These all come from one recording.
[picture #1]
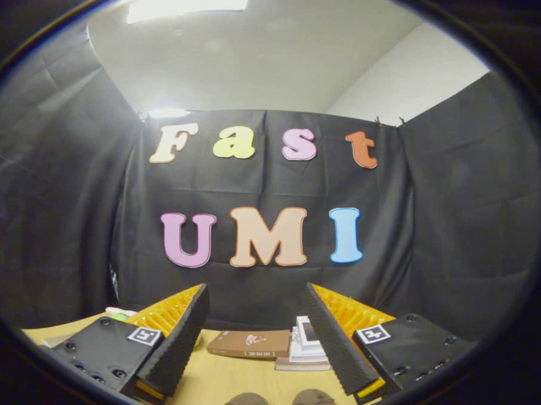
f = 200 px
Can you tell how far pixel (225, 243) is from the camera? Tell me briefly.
Estimated at 92cm.

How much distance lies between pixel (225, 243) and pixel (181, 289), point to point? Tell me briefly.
Around 38cm, point to point.

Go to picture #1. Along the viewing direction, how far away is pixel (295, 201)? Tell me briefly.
Depth: 99cm.

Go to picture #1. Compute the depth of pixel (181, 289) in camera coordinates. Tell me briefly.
I'd estimate 84cm.

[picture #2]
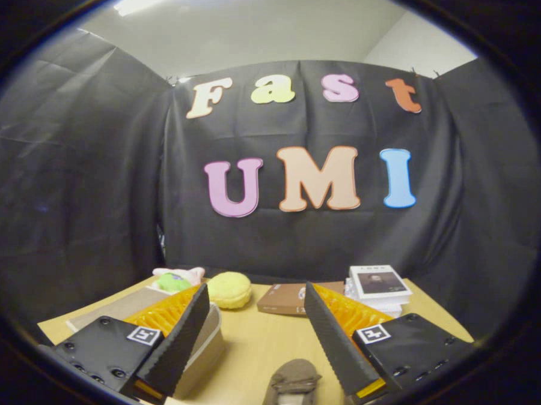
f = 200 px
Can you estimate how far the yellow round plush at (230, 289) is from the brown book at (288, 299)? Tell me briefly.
Somewhere around 18cm.

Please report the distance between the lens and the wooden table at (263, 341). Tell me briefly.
The depth is 39cm.

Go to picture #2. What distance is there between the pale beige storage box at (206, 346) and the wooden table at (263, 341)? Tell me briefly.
About 18cm.

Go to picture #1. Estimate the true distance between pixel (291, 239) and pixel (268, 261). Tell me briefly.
Close to 16cm.

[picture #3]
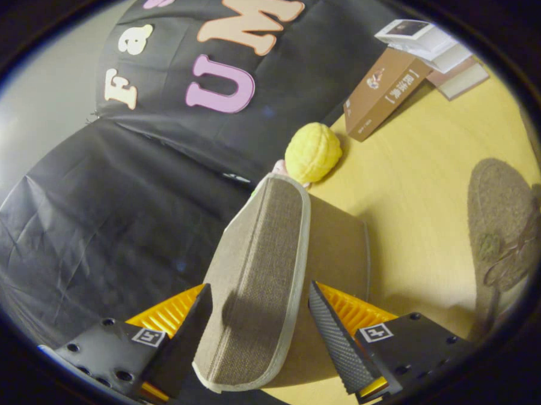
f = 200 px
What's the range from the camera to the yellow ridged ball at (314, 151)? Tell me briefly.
Close to 41cm.

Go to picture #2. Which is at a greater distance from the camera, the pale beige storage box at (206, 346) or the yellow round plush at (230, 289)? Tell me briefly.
The yellow round plush.

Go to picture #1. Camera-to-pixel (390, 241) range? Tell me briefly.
Pixel (390, 241) sits about 87cm away.

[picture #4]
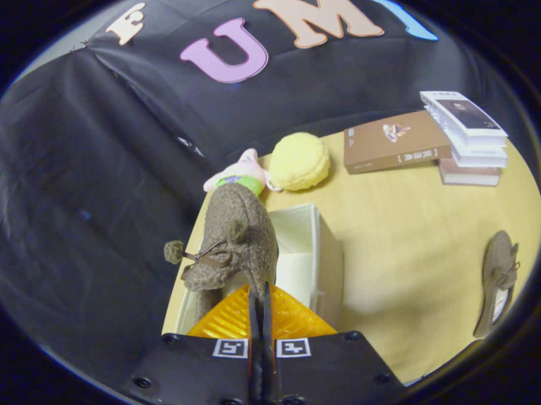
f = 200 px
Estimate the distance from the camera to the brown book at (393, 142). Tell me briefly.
38cm or so.

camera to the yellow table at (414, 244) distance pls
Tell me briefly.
It's 29cm away.

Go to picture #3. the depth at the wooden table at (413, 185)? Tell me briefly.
Somewhere near 23cm.

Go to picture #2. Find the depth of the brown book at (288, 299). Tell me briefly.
54cm or so.

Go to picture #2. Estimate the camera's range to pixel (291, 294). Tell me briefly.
I'd say 57cm.

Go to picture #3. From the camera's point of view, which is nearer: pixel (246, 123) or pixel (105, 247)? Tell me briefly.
Pixel (105, 247) is closest.

